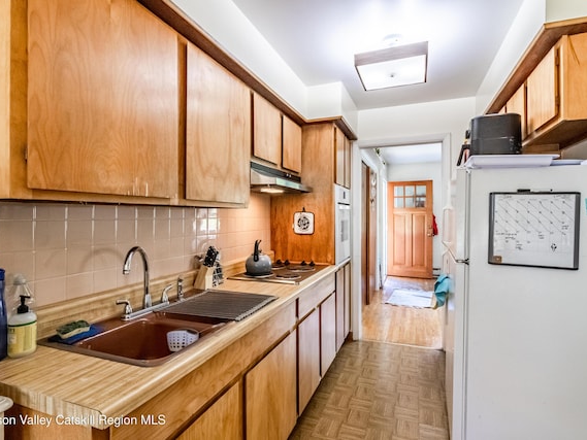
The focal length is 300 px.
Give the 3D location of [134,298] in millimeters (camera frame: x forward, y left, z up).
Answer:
(1434, 737, -365)

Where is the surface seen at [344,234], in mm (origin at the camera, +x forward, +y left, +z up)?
(2961, -499, -142)

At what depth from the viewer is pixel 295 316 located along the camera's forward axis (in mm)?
1775

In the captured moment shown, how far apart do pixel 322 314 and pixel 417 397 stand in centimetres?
92

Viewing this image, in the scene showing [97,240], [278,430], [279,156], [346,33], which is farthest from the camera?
[279,156]

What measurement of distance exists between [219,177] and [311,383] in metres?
1.48

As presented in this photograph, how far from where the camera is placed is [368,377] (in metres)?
2.49

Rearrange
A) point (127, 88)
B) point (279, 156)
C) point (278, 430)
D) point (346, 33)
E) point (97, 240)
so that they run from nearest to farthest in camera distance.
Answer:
point (127, 88)
point (97, 240)
point (278, 430)
point (346, 33)
point (279, 156)

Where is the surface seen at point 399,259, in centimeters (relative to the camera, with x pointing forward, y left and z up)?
(629, -223, -82)

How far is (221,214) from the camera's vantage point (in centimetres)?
209

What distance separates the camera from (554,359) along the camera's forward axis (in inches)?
50.1

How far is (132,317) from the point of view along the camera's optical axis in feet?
4.32

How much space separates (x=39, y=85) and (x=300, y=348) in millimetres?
1697

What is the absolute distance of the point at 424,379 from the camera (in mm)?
2439

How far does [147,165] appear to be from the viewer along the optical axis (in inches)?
46.2

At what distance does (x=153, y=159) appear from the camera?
3.94 ft

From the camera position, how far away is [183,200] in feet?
4.49

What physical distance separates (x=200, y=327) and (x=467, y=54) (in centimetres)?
251

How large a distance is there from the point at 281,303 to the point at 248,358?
318mm

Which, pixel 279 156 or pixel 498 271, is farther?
pixel 279 156

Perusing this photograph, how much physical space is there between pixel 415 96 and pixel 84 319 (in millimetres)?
3028

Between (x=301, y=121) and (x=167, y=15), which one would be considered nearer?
(x=167, y=15)

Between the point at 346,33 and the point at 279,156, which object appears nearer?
the point at 346,33
